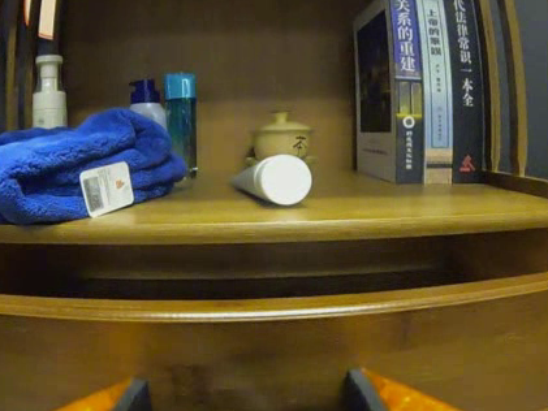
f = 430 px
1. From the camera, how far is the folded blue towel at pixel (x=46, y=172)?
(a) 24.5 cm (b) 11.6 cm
a
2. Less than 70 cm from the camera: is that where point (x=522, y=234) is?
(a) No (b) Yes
b
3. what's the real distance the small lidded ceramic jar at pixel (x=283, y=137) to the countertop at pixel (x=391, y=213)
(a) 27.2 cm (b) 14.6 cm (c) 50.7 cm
a
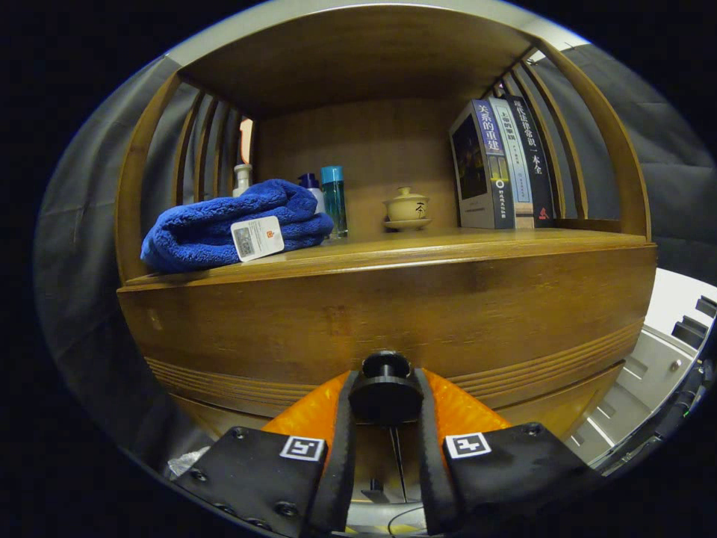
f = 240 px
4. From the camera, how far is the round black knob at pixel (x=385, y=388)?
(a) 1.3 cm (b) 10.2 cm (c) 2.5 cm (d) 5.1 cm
b
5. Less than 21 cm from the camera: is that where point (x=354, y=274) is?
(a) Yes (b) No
a
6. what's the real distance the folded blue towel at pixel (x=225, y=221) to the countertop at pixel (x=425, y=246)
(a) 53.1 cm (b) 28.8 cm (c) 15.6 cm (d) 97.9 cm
c
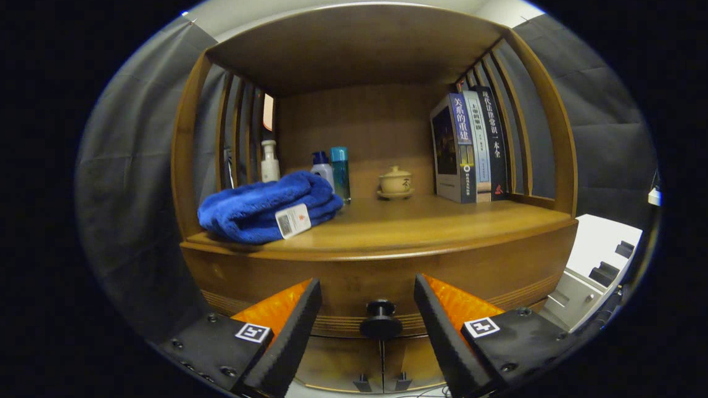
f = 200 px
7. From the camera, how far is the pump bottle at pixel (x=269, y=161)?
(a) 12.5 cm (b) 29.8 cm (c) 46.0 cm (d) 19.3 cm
c
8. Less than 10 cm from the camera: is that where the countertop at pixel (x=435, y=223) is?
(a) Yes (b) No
b
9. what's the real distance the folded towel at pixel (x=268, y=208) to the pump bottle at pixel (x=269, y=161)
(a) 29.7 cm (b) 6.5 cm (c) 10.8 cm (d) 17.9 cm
a
